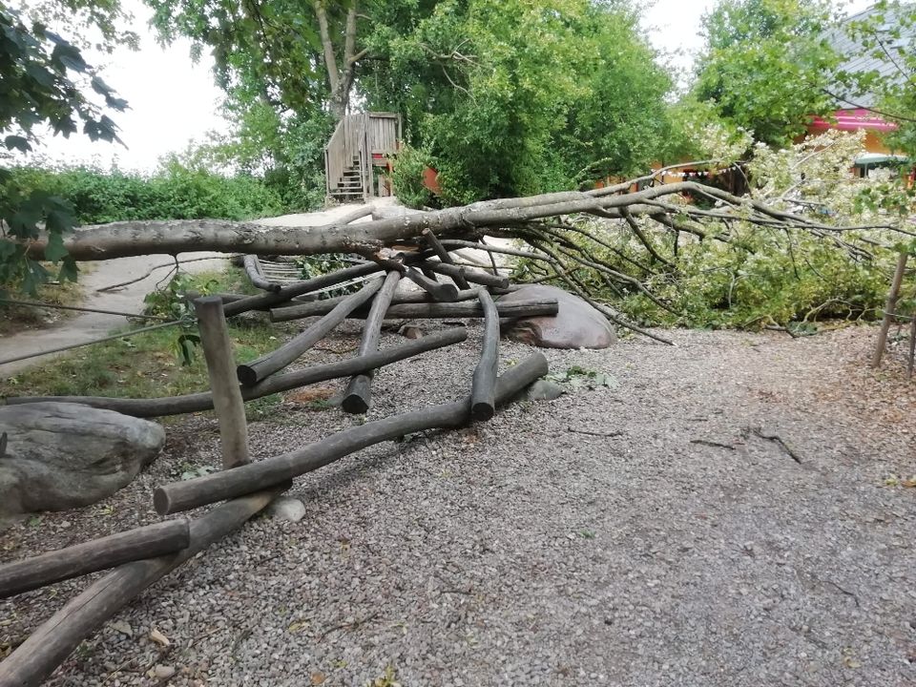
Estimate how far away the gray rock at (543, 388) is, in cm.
520.3
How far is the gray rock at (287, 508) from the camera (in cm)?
338.3
